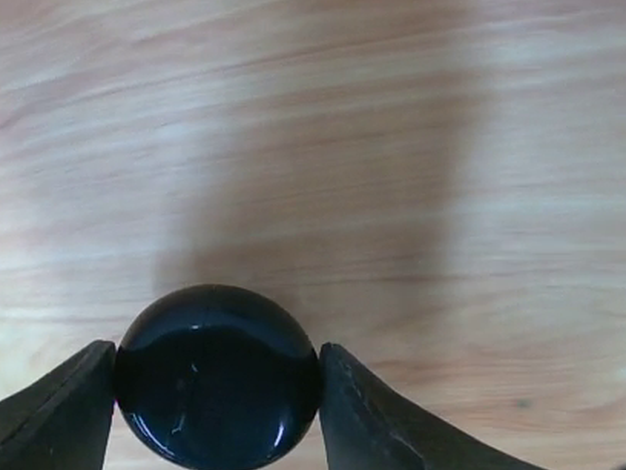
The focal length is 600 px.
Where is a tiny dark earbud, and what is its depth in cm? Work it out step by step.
Position in the image: (218, 377)
Edge pixels: (115, 379), (319, 379)
Span in the image = 319 - 115 = 204 px
Real span ~ 4.8 cm
Distance from the camera = focal length * real span / span in the image = 600 * 4.8 / 204 = 14.1 cm
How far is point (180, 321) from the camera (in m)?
0.137
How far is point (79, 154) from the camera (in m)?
0.153
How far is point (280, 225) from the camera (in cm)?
15.0
